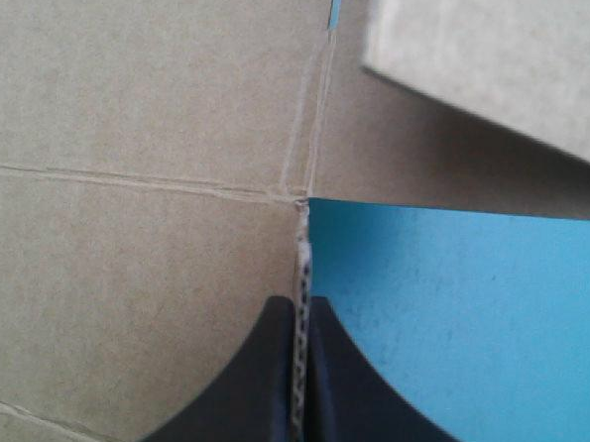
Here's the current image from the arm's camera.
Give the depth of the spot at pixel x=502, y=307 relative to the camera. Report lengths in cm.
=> 30.5
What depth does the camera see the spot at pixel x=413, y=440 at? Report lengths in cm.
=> 6.6
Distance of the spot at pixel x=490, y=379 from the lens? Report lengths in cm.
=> 29.7
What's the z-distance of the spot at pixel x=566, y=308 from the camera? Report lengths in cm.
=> 30.4
